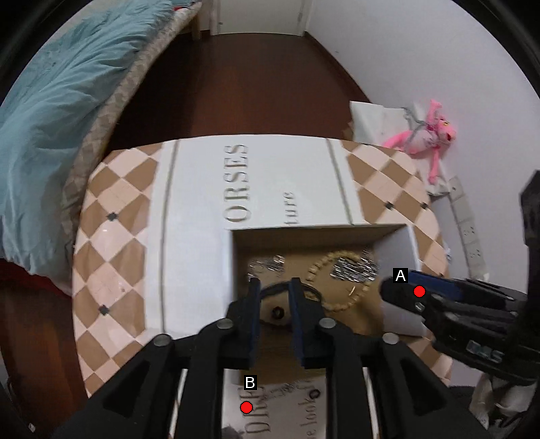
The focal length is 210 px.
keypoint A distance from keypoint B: 8.1 inches
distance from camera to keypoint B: 6.4 inches
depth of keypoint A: 4.2 inches
